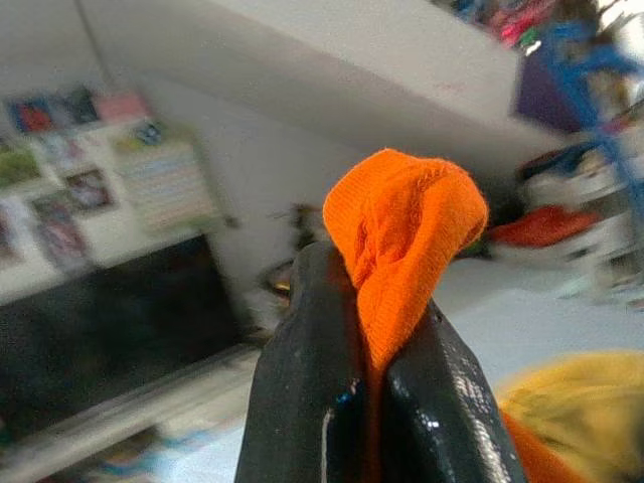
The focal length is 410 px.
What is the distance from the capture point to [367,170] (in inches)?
3.11

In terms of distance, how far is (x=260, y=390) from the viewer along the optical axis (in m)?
0.06

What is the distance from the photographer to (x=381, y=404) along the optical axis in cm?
6.0

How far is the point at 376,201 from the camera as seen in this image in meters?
0.07

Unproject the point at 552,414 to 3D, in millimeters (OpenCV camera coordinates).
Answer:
(191, 144, 338)

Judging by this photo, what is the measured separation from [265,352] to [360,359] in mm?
18

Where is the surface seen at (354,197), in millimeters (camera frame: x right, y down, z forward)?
(6, -8, 76)

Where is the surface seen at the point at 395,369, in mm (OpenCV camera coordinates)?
(11, 19, 60)

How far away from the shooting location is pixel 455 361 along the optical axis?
0.06 metres

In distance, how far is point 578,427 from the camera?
32.5 cm

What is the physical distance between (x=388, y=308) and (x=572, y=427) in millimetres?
355

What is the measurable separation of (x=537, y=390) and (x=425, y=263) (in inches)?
14.35

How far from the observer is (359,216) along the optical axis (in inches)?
2.84

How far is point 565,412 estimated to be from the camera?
33.4 centimetres

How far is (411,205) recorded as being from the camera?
68 mm
